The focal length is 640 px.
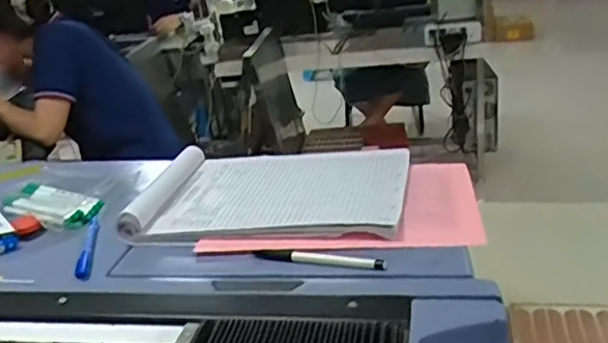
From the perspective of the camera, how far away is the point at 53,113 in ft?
5.573

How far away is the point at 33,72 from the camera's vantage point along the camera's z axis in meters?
1.775

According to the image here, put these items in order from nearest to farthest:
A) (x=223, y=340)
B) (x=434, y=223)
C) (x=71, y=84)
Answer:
1. (x=223, y=340)
2. (x=434, y=223)
3. (x=71, y=84)

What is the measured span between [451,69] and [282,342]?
8.118 feet

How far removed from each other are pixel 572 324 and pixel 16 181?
0.802 m

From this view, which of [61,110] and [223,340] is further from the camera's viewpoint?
[61,110]

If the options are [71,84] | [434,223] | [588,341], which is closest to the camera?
[434,223]

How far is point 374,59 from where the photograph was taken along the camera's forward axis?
2662mm

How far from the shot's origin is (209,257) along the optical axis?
66.3cm

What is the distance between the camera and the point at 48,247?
0.768 metres

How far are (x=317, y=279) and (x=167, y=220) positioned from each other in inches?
8.57

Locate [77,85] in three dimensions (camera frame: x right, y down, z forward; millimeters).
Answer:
(-592, -224, 1676)

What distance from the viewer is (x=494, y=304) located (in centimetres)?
54.7

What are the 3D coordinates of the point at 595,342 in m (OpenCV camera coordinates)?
(0.368, 0.216, 0.816)

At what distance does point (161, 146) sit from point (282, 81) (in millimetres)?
807

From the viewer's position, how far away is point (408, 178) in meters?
0.782

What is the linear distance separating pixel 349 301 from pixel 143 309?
0.193 meters

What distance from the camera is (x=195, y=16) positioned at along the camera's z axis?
2.862m

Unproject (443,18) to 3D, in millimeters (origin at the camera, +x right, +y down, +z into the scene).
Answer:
(548, -601, 2525)

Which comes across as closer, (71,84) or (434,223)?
(434,223)

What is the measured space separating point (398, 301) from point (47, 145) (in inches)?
55.06

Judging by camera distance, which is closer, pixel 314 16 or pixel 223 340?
pixel 223 340

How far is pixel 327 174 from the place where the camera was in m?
0.811
